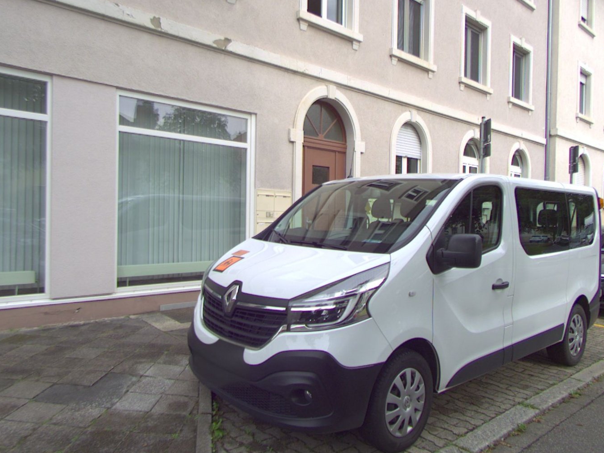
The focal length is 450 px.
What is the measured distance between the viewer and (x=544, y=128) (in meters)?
14.8

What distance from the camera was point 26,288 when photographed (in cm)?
519

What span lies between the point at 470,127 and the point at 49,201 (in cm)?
1008

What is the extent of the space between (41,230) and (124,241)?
108 cm

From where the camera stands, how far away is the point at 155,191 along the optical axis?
6478 mm

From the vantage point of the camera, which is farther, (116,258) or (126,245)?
(126,245)

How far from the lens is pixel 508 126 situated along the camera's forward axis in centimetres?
1308

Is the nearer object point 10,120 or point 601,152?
point 10,120

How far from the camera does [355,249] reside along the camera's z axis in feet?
10.3

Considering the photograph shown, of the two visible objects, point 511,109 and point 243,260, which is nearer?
point 243,260

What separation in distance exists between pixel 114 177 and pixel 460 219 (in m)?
4.26

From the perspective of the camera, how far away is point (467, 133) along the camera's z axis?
1162 cm

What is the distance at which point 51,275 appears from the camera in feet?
17.2

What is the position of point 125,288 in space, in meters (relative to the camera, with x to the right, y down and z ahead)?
(-2.38, 0.81, 5.85)

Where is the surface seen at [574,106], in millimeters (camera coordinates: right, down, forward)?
(9193, -3923, 15739)

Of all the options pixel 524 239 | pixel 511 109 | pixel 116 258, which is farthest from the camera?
pixel 511 109

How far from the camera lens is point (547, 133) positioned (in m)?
15.0

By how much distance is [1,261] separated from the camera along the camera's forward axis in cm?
518

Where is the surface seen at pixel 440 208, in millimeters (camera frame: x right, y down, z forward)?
(1003, -123, 3315)

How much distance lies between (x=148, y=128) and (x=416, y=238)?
4.34m

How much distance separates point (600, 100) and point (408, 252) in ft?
60.4

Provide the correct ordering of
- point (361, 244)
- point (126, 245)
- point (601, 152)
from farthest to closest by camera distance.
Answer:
point (601, 152) > point (126, 245) > point (361, 244)

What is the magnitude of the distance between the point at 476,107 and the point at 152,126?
8803 mm
